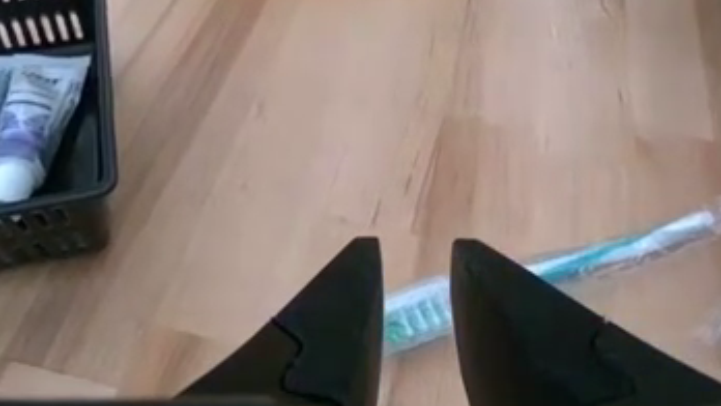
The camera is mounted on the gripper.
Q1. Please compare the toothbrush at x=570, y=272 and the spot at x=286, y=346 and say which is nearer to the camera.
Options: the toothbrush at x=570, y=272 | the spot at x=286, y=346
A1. the spot at x=286, y=346

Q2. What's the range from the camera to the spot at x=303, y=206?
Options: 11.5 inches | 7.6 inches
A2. 11.5 inches

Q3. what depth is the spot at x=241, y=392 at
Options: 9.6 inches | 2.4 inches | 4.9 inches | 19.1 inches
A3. 2.4 inches

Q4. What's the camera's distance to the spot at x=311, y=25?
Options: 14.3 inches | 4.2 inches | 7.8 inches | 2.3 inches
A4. 14.3 inches

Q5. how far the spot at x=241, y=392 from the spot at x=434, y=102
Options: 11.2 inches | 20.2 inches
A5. 11.2 inches

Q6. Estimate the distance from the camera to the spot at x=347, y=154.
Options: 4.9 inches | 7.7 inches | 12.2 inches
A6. 12.2 inches

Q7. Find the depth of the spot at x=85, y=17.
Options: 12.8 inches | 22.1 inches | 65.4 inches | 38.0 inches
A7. 12.8 inches

